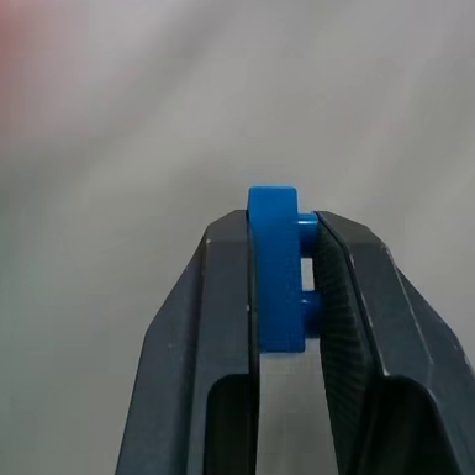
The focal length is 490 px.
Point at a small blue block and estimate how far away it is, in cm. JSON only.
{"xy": [276, 269], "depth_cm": 8.8}
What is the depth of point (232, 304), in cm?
6.5
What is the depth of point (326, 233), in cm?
8.7
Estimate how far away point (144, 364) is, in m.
0.062
